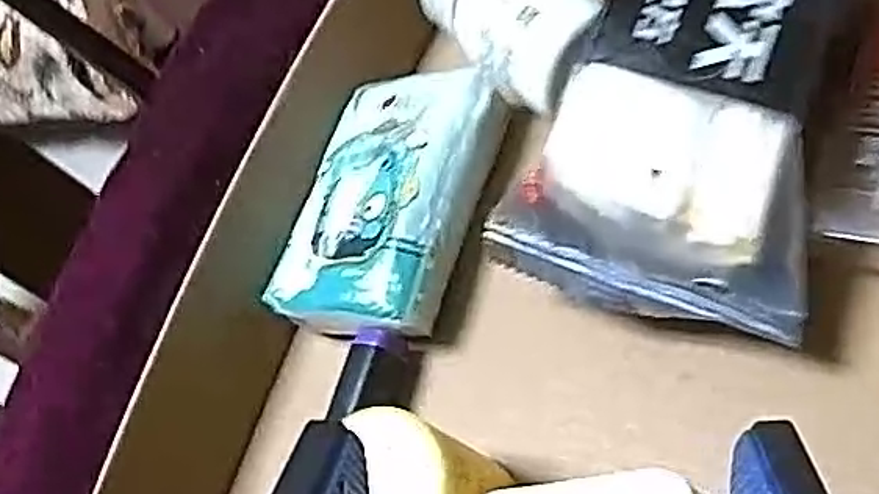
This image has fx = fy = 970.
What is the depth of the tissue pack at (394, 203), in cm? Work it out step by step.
Real size ≈ 7.8 cm
Edges: (337, 335), (454, 67)
Size in the image = √((454 - 337)² + (335 - 67)²) = 292 px
Depth = focal length · real size / size in the image = 970 · 7.8 / 292 = 25.9 cm
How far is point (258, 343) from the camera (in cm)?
26.3
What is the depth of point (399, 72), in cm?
30.1
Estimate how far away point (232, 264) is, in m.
0.259
